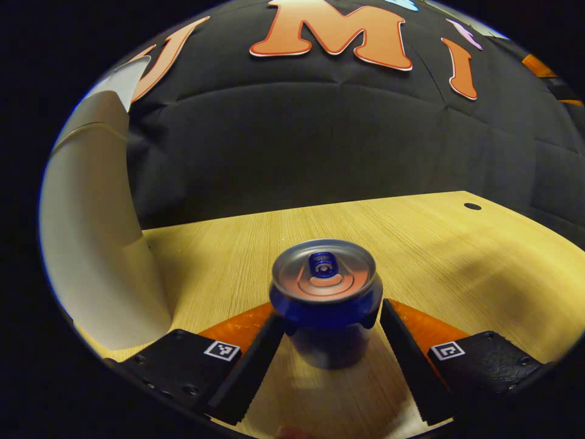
The photo places the spot at <337, 293> at a depth of 9 cm.
The photo places the desk at <233, 244> at a depth of 37 cm.
The blue can at <325, 292> and the spot at <192, 121> differ in depth, and the closer of them is the blue can at <325, 292>.
Of the spot at <208, 149> and the spot at <407, 325>, the one with the larger depth is the spot at <208, 149>.
The range from the camera to the spot at <478, 135> is 36 cm.
Of the two, the spot at <197, 184> and the spot at <380, 236>, the farther is the spot at <197, 184>.
